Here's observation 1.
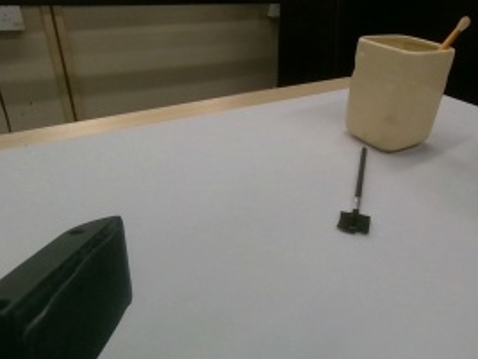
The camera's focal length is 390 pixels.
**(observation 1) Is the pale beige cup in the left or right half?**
Right

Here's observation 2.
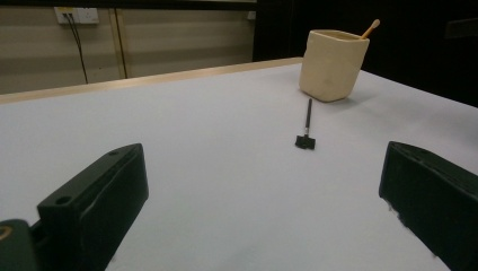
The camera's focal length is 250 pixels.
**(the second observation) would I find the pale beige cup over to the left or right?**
Right

